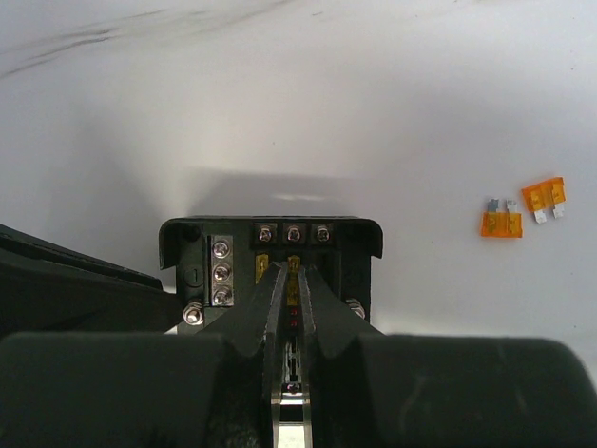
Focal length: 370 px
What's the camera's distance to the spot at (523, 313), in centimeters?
18.3 cm

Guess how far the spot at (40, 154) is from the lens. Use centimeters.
17.4 cm

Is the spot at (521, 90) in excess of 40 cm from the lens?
no

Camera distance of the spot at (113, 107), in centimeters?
17.3 cm

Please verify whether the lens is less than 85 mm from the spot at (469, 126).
no

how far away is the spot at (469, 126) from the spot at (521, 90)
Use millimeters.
30 mm

